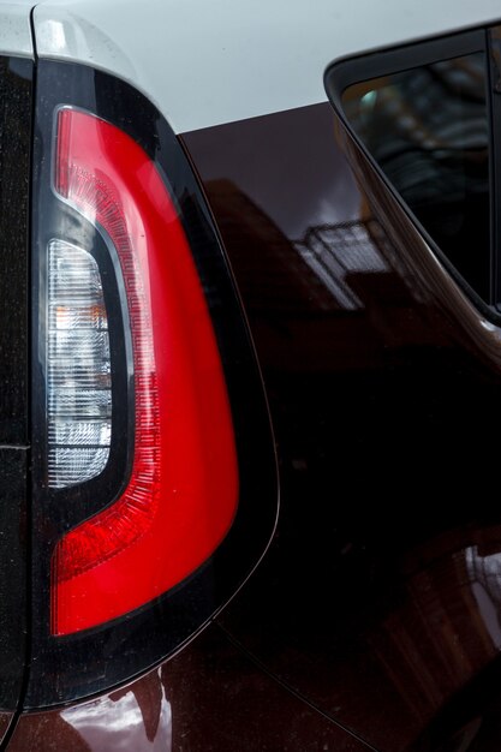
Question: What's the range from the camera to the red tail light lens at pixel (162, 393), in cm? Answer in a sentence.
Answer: Along the camera's viewing axis, the red tail light lens at pixel (162, 393) is 113.5 cm out.

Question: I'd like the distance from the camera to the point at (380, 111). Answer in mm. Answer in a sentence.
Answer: The point at (380, 111) is at a depth of 1229 mm.

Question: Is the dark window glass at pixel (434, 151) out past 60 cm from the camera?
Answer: Yes.

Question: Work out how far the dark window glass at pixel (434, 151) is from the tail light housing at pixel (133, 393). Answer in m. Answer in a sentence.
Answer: The estimated distance from the tail light housing at pixel (133, 393) to the dark window glass at pixel (434, 151) is 0.405 m.

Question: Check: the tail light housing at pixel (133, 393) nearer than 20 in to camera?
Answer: No.

